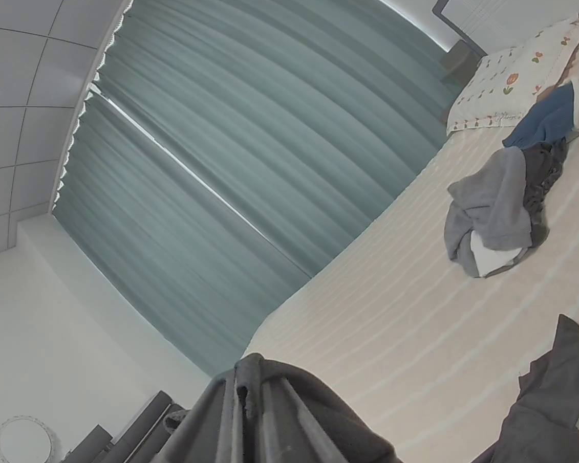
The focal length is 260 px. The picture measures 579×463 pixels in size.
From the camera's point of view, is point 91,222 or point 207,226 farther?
point 91,222

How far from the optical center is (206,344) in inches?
92.63

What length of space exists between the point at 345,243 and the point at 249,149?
910 millimetres

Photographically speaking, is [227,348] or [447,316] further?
[227,348]

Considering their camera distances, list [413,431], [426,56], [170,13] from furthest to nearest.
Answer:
[170,13] > [426,56] > [413,431]

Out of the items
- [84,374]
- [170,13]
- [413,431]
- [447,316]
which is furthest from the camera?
[84,374]

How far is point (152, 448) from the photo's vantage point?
1586mm

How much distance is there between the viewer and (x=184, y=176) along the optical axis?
189.4 cm

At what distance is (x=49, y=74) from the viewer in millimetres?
1372

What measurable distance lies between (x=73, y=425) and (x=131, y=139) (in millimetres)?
2560

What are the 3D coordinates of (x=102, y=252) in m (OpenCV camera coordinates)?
(-1.934, 0.225, 2.326)

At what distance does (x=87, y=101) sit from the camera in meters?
1.865

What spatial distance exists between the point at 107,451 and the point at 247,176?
2416 millimetres

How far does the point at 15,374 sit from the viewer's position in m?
1.348

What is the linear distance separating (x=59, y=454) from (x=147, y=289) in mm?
1726

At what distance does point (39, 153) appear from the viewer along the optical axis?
5.774 feet

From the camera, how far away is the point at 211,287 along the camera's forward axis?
2.142 meters

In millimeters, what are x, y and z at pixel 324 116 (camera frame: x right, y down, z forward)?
(235, -709, 1595)

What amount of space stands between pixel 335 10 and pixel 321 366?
74.07 inches

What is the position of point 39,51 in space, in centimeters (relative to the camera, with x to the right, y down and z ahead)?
(-175.8, -136.7, 115.6)

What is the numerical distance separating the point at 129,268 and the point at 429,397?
264.2 centimetres

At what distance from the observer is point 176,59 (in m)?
1.628

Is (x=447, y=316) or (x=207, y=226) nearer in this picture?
(x=447, y=316)
